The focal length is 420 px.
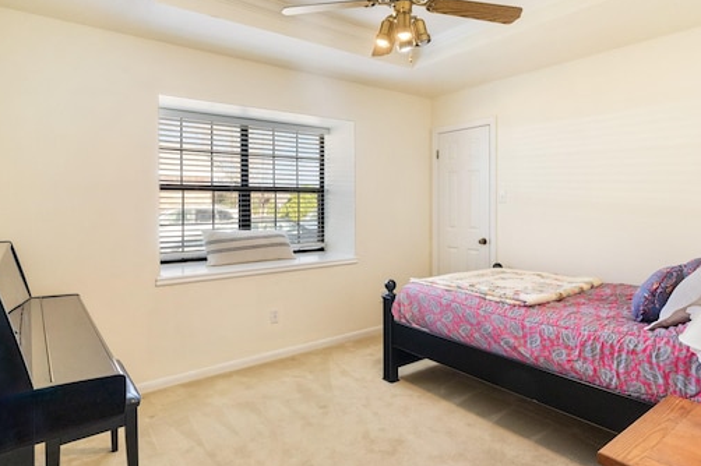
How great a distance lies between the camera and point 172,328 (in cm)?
287

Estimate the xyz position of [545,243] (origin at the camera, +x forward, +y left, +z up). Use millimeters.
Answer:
(3657, -1621, -83)

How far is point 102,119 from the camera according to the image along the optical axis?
8.37 ft

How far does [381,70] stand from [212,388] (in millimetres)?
2759

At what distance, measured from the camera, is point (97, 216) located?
256 cm

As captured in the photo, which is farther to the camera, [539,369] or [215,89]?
[215,89]

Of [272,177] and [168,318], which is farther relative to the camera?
[272,177]

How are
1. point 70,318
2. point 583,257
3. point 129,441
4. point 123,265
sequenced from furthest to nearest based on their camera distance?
point 583,257, point 123,265, point 70,318, point 129,441

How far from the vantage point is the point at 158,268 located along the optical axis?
2.82 metres

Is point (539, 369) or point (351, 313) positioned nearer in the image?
point (539, 369)

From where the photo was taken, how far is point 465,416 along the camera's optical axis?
99.3 inches

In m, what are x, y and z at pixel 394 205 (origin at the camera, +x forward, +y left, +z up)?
(4.20, -0.42, 0.27)

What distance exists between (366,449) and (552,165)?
8.80 ft

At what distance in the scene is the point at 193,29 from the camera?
2.57m

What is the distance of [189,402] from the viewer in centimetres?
262

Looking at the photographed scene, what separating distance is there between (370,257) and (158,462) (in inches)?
97.7

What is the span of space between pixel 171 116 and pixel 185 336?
1.71 metres

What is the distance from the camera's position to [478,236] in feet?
13.5

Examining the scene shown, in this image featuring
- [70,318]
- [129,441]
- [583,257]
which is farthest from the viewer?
[583,257]

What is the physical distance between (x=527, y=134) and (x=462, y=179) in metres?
0.72

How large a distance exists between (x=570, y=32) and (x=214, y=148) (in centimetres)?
276

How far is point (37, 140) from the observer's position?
92.0 inches

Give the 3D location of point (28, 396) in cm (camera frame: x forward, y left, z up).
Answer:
(123, 98, -50)
